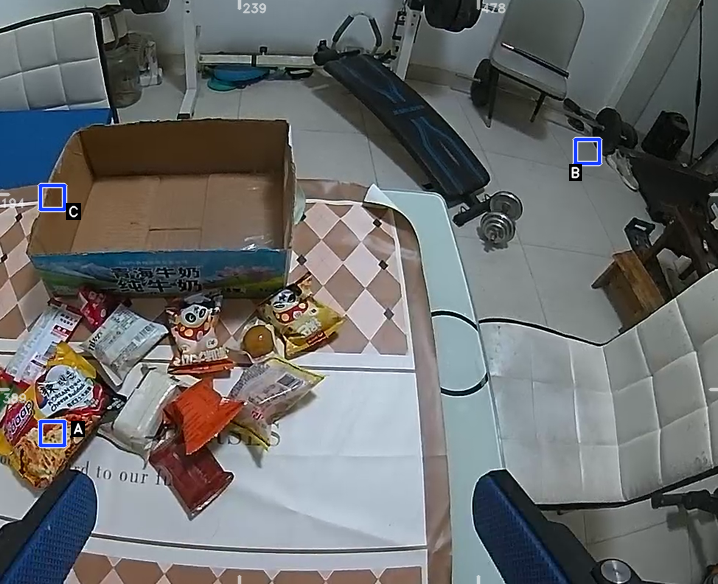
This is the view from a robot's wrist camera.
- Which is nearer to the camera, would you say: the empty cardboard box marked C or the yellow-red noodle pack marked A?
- The yellow-red noodle pack.
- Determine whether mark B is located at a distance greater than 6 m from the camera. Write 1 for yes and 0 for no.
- 0
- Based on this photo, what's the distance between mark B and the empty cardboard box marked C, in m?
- 2.952 m
